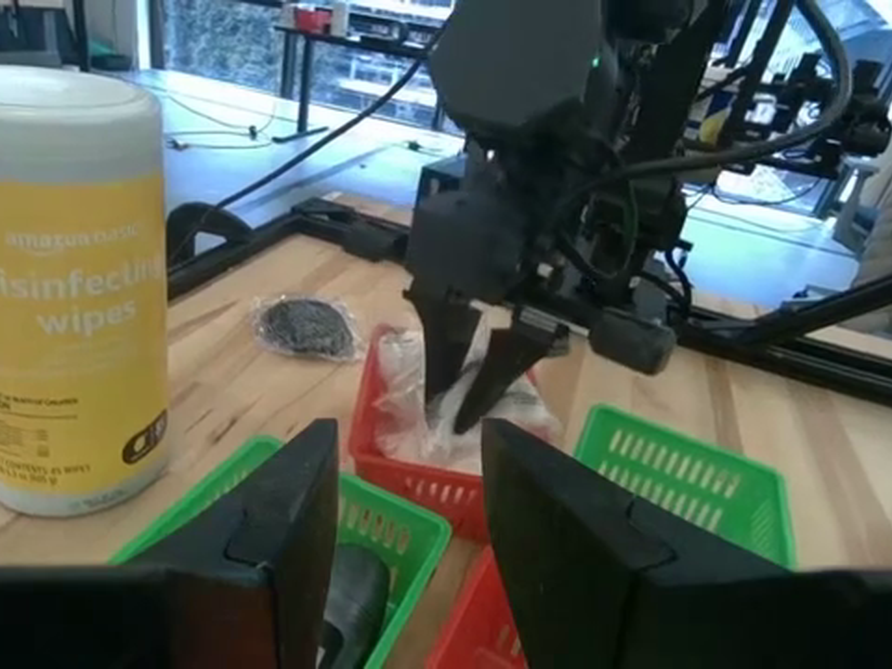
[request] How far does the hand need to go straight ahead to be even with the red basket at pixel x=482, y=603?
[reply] Looks like 10.9 cm.
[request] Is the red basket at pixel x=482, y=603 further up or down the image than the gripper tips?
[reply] The red basket at pixel x=482, y=603 is further down in the image.
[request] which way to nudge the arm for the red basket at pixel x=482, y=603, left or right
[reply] Right for the red basket at pixel x=482, y=603.
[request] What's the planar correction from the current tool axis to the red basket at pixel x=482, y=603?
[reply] Move 4.0 cm right and 14.0 cm down.
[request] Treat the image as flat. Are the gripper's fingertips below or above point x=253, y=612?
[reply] The gripper's fingertips appear above point x=253, y=612 in the image.
